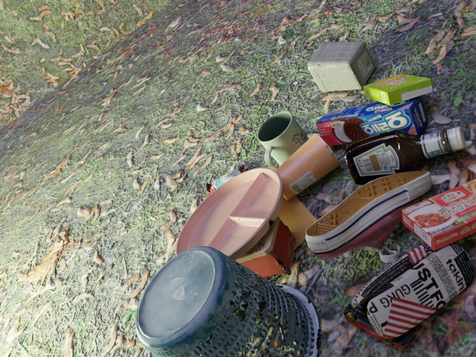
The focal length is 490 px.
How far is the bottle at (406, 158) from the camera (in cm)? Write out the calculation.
Endpoints: (347, 167), (463, 133)
True size: about 20.1 cm
Apparent size = sqrt((463 - 347)^2 + (167 - 133)^2) = 121 px
Distance from the camera = focal length * true size / apparent size = 490 * 20.1 / 121 = 81.4 cm
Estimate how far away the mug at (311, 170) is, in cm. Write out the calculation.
Endpoints: (283, 194), (337, 158)
True size: about 12.2 cm
Apparent size = sqrt((337 - 283)^2 + (194 - 158)^2) = 65 px
Distance from the camera = focal length * true size / apparent size = 490 * 12.2 / 65 = 92.0 cm
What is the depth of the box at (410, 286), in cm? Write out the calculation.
Endpoints: (353, 323), (459, 246)
True size: about 17.6 cm
Apparent size = sqrt((459 - 353)^2 + (323 - 246)^2) = 131 px
Distance from the camera = focal length * true size / apparent size = 490 * 17.6 / 131 = 65.8 cm
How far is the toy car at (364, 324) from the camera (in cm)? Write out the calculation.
Endpoints: (347, 305), (411, 341)
True size: about 9.9 cm
Apparent size = sqrt((411 - 347)^2 + (341 - 305)^2) = 73 px
Distance from the camera = focal length * true size / apparent size = 490 * 9.9 / 73 = 66.5 cm
